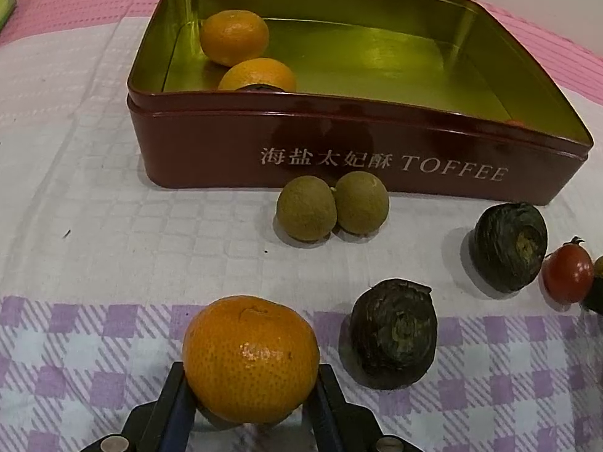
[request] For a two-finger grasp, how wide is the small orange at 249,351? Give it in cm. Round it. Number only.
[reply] 4
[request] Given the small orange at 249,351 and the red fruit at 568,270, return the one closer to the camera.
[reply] small orange
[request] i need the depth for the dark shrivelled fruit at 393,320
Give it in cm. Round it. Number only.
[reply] 12
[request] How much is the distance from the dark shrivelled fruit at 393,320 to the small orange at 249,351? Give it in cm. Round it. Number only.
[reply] 5
